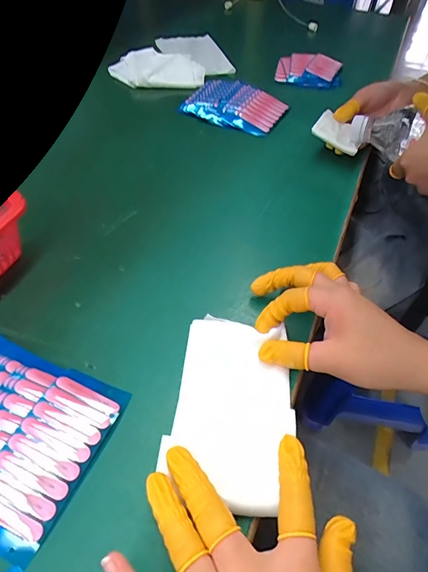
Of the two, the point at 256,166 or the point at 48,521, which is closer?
the point at 48,521

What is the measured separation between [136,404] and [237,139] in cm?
41.7

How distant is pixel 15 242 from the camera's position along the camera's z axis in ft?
1.191

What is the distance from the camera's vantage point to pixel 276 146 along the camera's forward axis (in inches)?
20.70

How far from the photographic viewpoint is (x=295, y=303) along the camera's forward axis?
298 millimetres

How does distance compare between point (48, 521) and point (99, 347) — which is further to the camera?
point (99, 347)

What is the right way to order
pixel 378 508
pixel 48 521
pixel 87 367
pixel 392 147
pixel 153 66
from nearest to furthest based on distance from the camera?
pixel 48 521 → pixel 87 367 → pixel 378 508 → pixel 392 147 → pixel 153 66

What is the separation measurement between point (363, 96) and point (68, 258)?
448 millimetres

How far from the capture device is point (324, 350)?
0.910 ft

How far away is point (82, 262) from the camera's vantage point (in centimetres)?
37.9

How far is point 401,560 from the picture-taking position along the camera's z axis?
359 millimetres

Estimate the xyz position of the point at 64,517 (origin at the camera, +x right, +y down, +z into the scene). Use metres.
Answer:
(-0.093, 0.144, 0.236)

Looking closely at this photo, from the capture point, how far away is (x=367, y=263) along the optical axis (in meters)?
0.557

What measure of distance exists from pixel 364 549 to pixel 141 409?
275 mm

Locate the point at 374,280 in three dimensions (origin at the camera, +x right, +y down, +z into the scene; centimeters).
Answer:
(24.6, -0.9, 56.4)

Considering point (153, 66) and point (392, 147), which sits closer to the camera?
point (392, 147)

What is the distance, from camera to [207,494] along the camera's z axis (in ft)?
0.716

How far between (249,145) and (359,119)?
15.1 centimetres

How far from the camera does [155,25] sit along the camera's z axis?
1262mm

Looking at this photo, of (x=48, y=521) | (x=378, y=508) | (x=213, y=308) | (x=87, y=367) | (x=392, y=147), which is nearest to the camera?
(x=48, y=521)

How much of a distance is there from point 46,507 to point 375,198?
2.076ft

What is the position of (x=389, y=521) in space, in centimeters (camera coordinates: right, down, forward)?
(17.9, 23.9, 37.9)

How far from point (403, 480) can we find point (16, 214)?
1.113 meters
